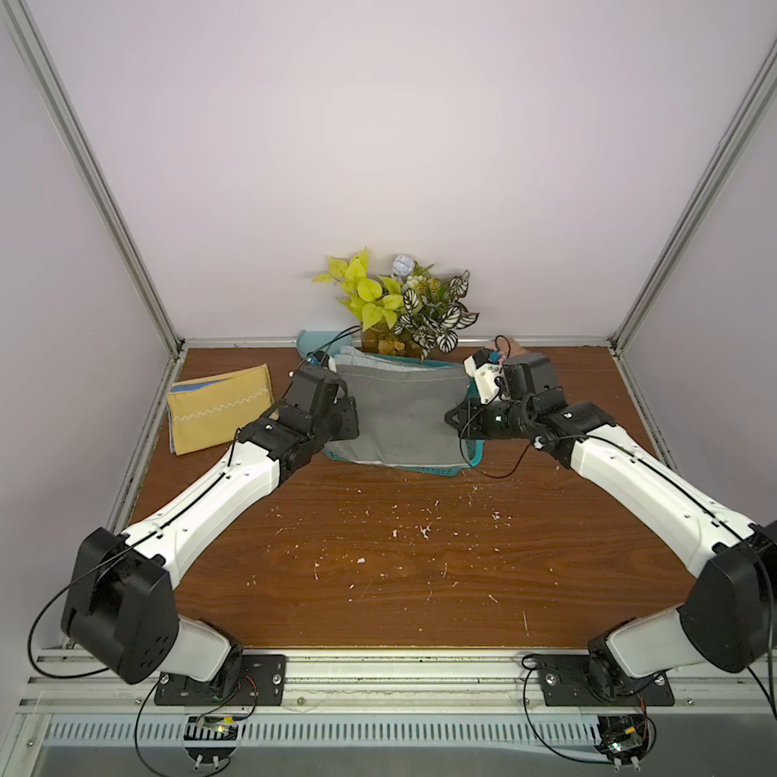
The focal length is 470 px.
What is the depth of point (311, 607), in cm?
82.9
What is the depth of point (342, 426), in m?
0.757
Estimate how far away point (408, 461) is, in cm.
82.1
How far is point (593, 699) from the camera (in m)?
0.728
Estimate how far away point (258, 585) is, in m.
0.849
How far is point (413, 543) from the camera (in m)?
0.892
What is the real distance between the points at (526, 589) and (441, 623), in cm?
16.6
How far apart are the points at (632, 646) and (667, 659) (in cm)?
6.0
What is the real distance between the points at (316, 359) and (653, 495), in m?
0.482
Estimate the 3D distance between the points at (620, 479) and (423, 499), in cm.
48.1
